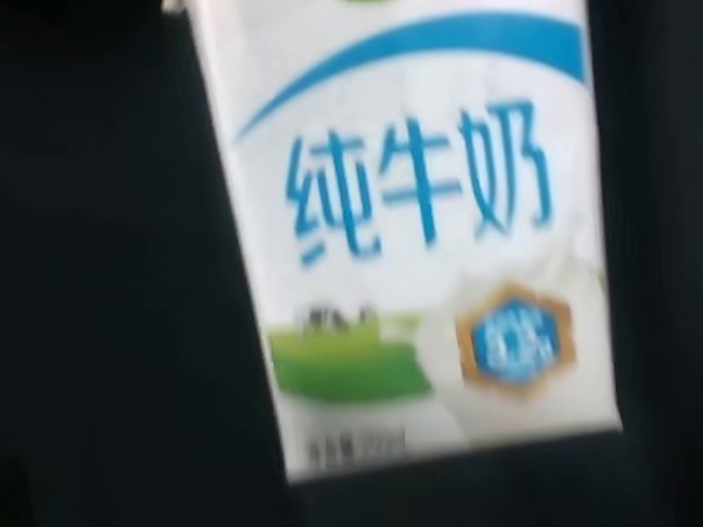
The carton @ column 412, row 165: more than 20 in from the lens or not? No
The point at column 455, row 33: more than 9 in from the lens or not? No
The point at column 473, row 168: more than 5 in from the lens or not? Yes
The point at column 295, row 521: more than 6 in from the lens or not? Yes
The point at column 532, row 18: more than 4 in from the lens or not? Yes
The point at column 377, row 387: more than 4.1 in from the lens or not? Yes
